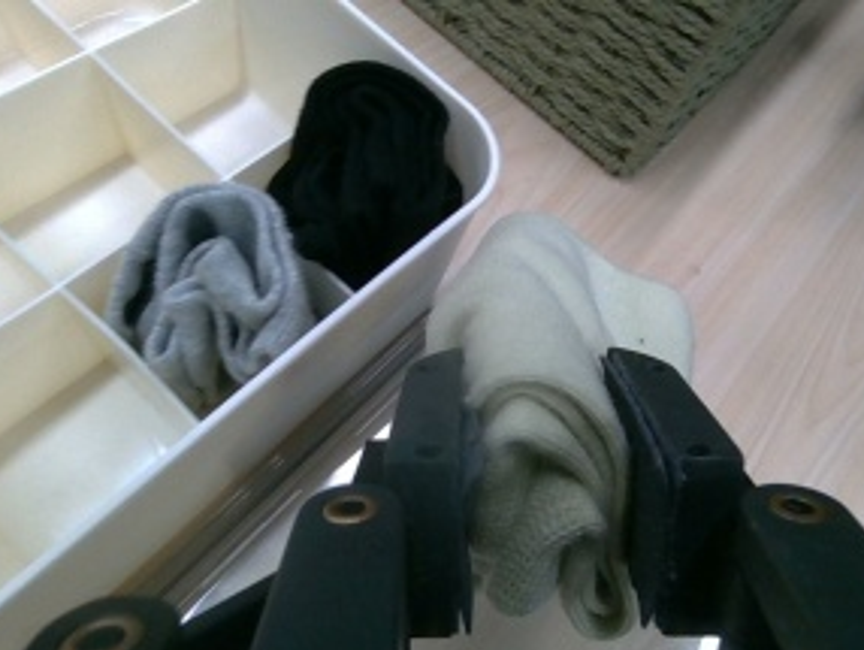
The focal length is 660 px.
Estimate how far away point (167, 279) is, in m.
0.169
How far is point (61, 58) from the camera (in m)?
0.224
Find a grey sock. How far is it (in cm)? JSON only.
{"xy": [209, 300], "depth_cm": 16.2}
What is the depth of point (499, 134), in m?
0.296
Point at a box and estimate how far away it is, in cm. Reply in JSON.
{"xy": [40, 113], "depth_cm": 20.6}
